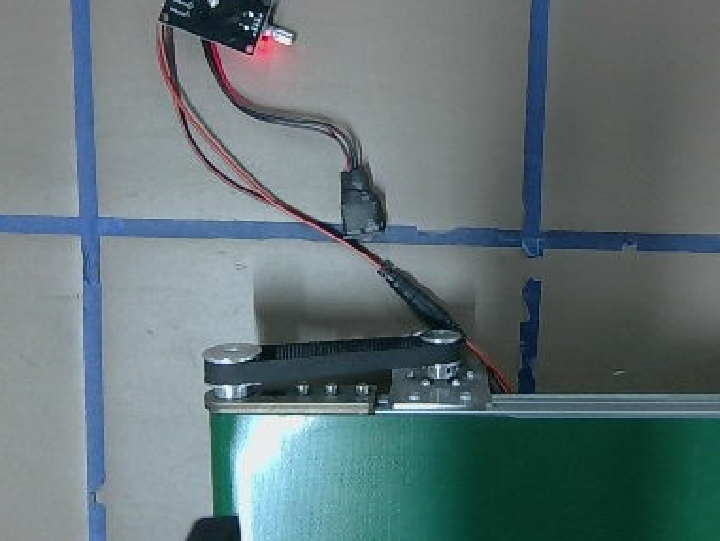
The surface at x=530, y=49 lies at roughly 45.1 centimetres from the camera.
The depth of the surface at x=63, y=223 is 49.2 centimetres.
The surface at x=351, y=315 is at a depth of 48.8 centimetres.
